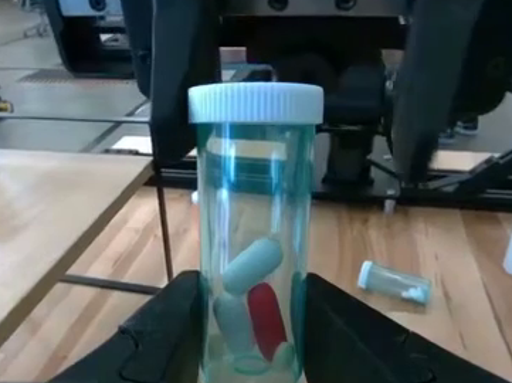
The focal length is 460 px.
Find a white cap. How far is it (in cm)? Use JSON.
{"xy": [241, 102], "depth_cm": 8.6}
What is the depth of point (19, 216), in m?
0.320
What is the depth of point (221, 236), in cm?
9.4
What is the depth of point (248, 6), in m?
0.131
